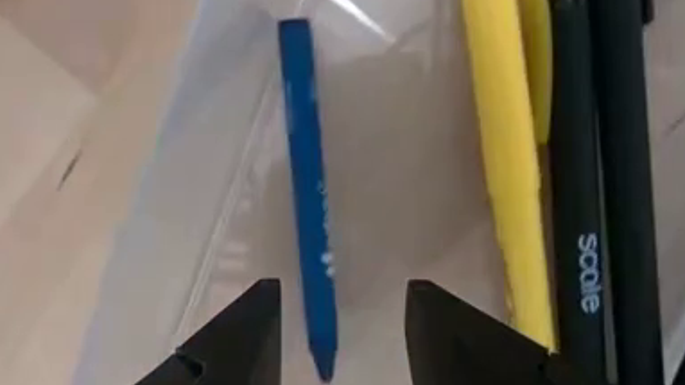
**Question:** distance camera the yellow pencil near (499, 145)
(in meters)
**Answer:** 0.132 m

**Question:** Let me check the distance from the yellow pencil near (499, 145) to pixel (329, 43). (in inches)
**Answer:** 1.8 in

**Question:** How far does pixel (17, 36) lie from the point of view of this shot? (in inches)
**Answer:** 5.5 in

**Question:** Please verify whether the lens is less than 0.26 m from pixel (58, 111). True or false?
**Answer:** true

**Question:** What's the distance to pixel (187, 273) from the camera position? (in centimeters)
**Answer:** 15.0 cm

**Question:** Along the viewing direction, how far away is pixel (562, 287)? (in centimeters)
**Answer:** 13.9 cm

